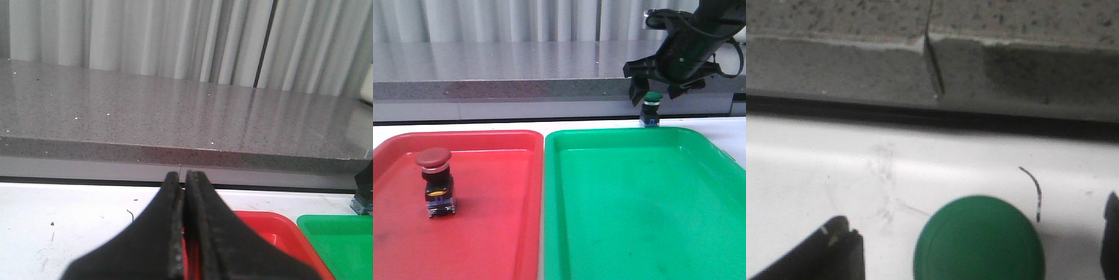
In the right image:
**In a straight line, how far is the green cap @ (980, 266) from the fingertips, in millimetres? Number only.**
7

